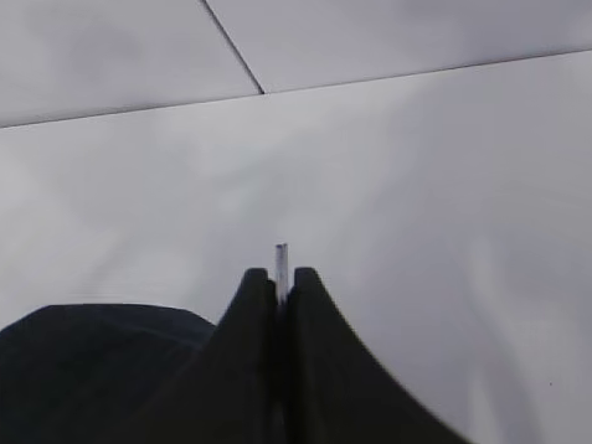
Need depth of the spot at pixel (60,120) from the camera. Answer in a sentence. It's about 0.490 m away.
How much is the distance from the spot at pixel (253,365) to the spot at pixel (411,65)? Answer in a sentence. It's about 0.315 m.
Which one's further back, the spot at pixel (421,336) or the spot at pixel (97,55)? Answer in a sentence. The spot at pixel (97,55) is the farther one.
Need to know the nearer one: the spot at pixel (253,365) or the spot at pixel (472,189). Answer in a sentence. The nearer one is the spot at pixel (253,365).
